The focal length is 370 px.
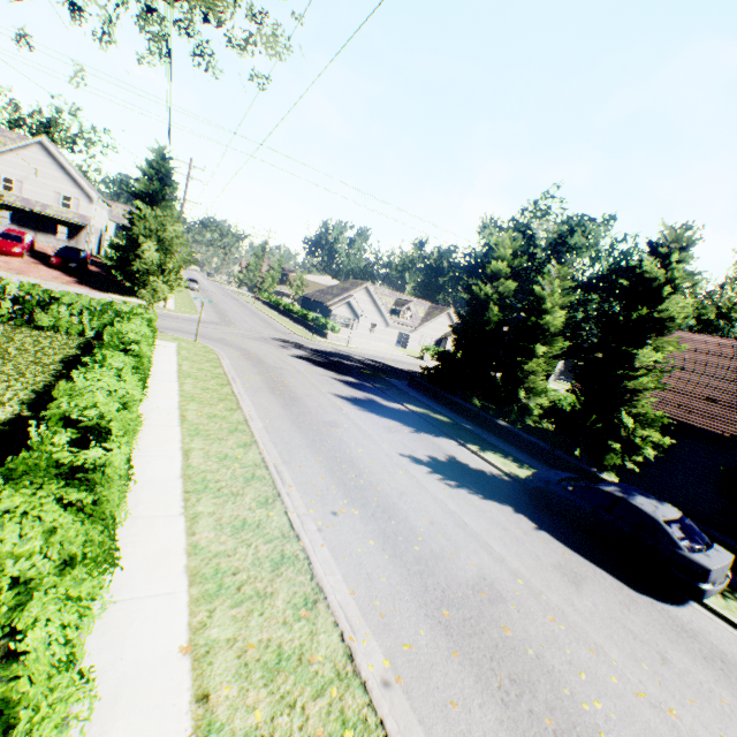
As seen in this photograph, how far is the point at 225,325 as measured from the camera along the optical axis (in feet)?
98.5

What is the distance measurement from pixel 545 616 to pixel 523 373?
1368cm

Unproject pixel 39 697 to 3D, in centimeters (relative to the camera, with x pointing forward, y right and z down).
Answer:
(237, -212, 212)

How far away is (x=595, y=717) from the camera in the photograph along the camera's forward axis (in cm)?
509

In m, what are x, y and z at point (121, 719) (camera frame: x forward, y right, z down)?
(3.60, -2.42, 3.43)

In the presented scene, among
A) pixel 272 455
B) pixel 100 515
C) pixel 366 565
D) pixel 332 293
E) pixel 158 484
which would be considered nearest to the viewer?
pixel 100 515

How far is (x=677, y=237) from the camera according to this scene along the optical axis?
46.9 feet

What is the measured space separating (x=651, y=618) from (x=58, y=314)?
2145cm

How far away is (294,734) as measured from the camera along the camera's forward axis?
386cm

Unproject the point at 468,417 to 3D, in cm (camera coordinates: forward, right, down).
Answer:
(2027, 548, 269)

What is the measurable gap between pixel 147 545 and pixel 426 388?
63.4ft

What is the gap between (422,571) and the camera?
708 centimetres

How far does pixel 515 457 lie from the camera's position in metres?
15.7

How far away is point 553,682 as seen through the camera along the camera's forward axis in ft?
17.9

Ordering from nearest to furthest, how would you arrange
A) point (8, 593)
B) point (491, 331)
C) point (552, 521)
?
point (8, 593) < point (552, 521) < point (491, 331)

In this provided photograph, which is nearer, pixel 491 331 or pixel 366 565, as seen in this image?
pixel 366 565

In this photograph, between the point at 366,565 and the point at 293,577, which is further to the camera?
the point at 366,565

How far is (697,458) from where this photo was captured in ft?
48.8

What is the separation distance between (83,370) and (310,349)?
22.2 m

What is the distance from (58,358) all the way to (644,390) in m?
21.6

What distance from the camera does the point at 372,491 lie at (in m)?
9.65

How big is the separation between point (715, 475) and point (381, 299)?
4468 cm

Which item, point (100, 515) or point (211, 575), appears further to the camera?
point (211, 575)
